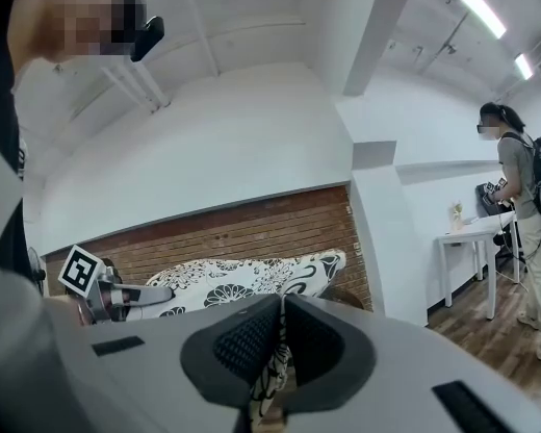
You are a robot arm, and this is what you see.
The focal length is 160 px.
Report the point-to-point distance between point (175, 120) and point (170, 120). Use mm. Leave out the unit.
Answer:
25
Looking at this photo, what's the depth of point (222, 126)? Use mm. Leave out the unit.
Answer:
379
For this image, determine the depth of point (191, 109). Use mm. Leave out the unit.
Answer:
405
depth of point (290, 135)
Use mm. Leave out the unit.
Answer:
340
Of point (169, 122) and point (291, 138), which one is farther from the camera?
Answer:
point (169, 122)
